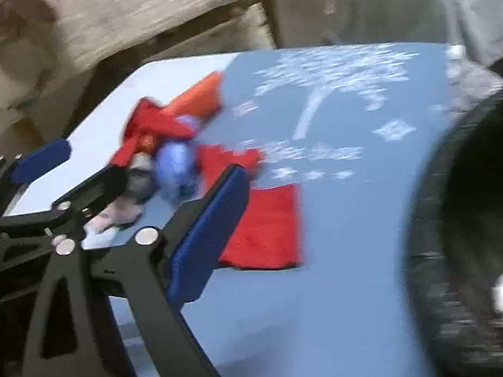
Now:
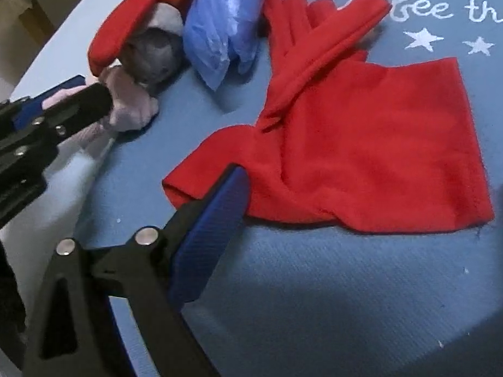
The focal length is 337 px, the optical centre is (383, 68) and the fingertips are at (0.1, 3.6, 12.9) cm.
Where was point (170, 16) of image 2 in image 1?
[145, 160]
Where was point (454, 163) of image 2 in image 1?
[286, 237]
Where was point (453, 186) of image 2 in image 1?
[282, 247]
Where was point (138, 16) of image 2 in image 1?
[126, 160]
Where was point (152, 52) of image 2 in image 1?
[135, 181]
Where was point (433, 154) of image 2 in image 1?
[277, 233]
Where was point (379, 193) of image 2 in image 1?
[251, 251]
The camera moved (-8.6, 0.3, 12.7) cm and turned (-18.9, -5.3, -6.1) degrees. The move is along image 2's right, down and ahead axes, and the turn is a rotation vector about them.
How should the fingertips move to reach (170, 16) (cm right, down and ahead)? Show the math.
In image 1: (145, 160)
Lens distortion: too large to triangulate
Estimated depth: about 15.8 cm
Right of the camera: about -11.9 cm
Down from the camera: about -2.9 cm
Offset = (right, down, depth) - fingertips = (-11.9, -2.9, 15.8) - (0.1, 3.6, 12.9) = (-12.0, -6.5, 2.9) cm
Between the fingers? no
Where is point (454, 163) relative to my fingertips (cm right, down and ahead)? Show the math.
In image 1: (286, 237)
Lens distortion: too large to triangulate
Estimated depth: about 12.0 cm
Right of the camera = (x - centre x) * depth / focal length = (454 - 383) * 12.0 / 337 = 2.5 cm
Down from the camera = (y - centre y) * depth / focal length = (163 - 68) * 12.0 / 337 = 3.4 cm
Offset = (right, down, depth) - fingertips = (2.5, 3.4, 12.0) - (0.1, 3.6, 12.9) = (2.4, -0.2, -0.9) cm
Between the fingers? maybe
